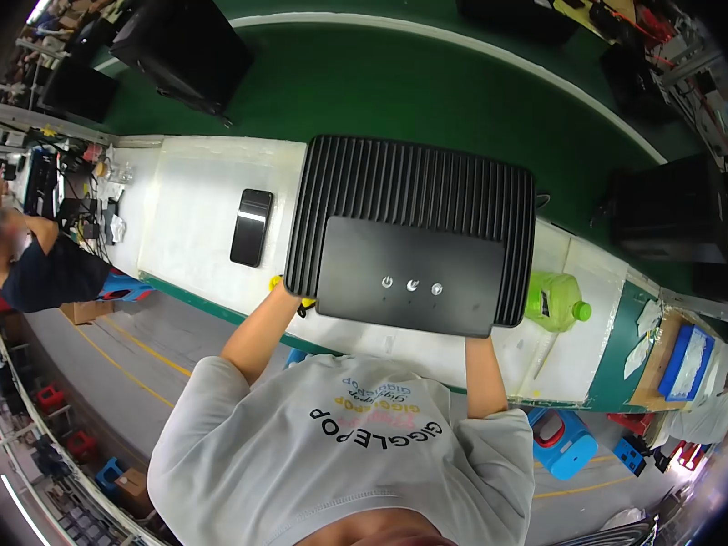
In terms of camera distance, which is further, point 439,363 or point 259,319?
point 439,363

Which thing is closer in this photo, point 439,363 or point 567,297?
point 567,297

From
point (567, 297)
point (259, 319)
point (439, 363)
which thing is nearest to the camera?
point (259, 319)

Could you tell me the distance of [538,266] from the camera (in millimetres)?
515

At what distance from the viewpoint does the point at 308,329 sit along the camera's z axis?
0.587 meters

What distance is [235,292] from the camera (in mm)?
577

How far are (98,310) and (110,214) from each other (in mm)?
1844

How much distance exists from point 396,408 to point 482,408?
0.150 m

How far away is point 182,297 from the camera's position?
617 mm

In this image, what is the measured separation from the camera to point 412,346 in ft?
1.915

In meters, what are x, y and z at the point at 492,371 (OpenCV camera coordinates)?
(0.179, 0.135, 0.339)

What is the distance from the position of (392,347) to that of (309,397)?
1.009ft

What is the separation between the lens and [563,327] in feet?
1.316

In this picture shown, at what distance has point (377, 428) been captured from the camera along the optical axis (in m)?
0.252

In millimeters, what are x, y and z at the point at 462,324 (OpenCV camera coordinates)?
(73, 38, 197)

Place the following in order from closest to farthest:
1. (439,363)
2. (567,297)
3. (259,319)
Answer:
1. (259,319)
2. (567,297)
3. (439,363)

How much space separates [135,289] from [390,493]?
6.370ft

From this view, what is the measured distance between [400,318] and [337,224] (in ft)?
0.266

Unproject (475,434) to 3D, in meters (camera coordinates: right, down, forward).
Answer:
(0.150, 0.213, 0.304)

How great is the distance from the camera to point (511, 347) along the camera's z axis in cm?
55.4

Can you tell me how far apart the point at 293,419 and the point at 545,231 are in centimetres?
59.4

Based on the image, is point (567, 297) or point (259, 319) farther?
point (567, 297)

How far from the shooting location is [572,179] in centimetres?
59.3
